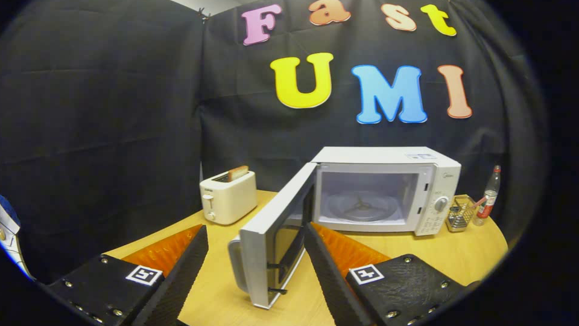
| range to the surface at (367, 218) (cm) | 53.8 |
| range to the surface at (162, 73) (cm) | 71.6 |
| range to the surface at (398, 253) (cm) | 39.4 |
